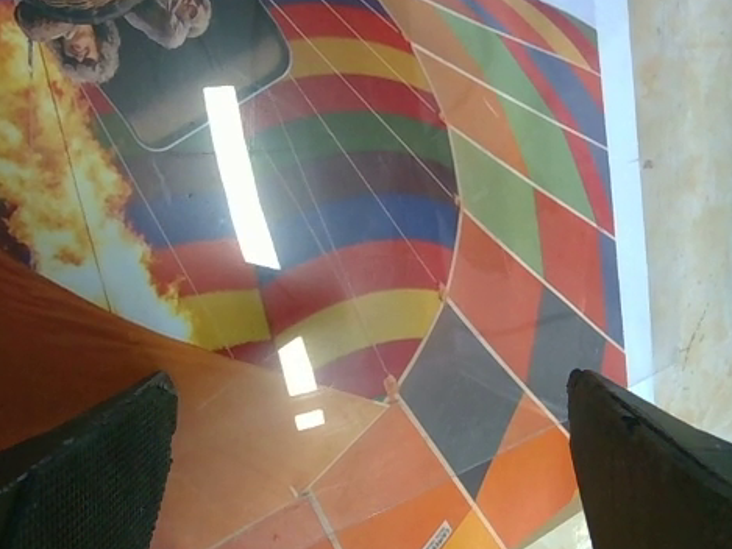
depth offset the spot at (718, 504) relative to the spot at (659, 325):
-0.19 meters
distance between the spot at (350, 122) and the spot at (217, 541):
0.11 meters
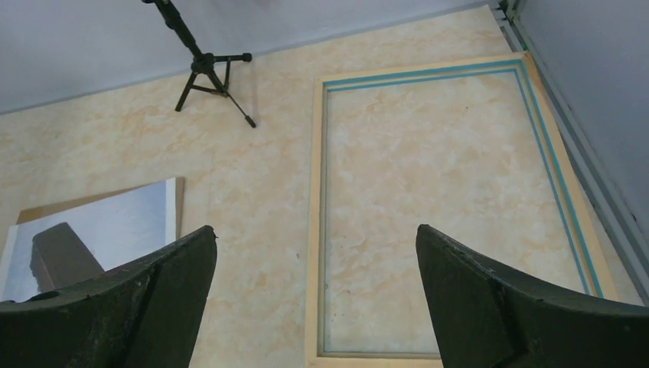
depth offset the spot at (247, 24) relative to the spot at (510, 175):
0.16 meters
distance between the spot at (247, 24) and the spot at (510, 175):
0.51 meters
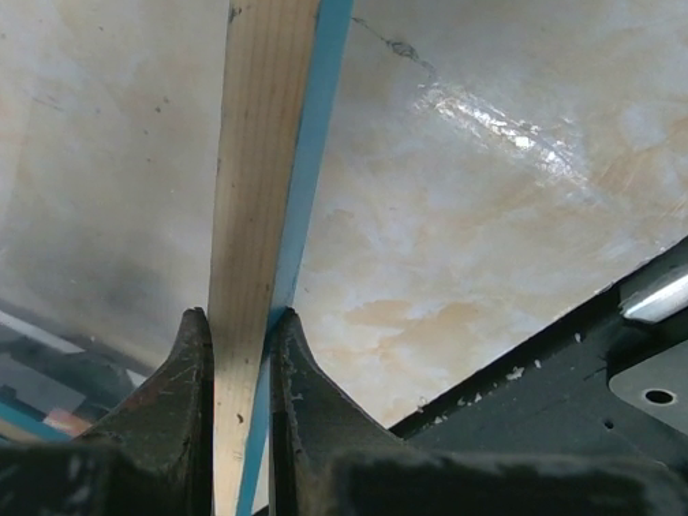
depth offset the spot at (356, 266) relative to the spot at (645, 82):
0.07 meters
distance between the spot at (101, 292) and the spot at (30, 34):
0.14 meters
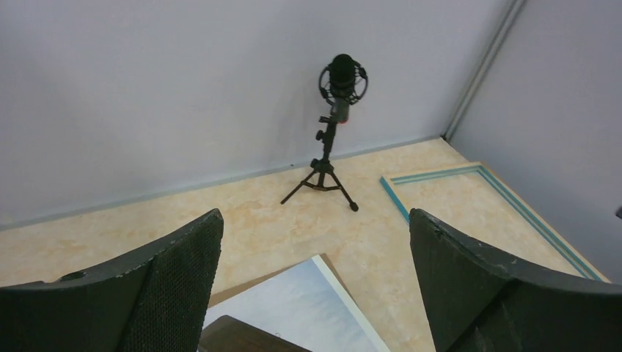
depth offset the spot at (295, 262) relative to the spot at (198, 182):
-0.11 meters
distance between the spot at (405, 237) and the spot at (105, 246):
0.57 meters
